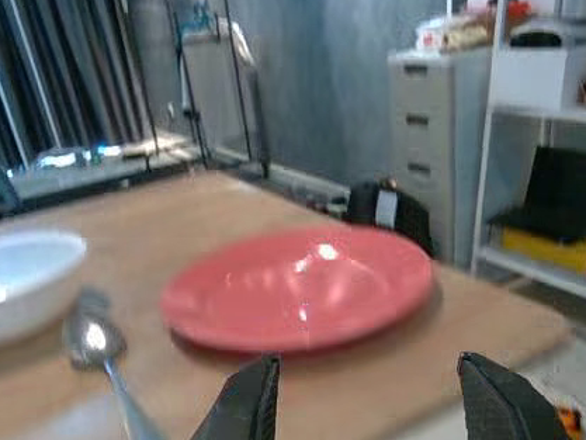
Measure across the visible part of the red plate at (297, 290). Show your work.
Actual span ≈ 19.9 cm
Opposite edges: (163, 315), (430, 266)
Span in pixels = √((430 − 163)² + (315 − 266)²) = 271 px
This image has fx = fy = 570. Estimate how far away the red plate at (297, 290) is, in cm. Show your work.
Depth = focal length × actual span ÷ span in pixels = 570 × 19.9 ÷ 271 = 41.9 cm
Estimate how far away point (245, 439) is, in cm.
7.9
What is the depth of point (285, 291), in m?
0.440
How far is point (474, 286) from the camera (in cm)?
41.0
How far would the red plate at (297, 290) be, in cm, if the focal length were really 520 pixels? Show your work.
Depth = focal length × actual span ÷ span in pixels = 520 × 19.9 ÷ 271 = 38.2 cm
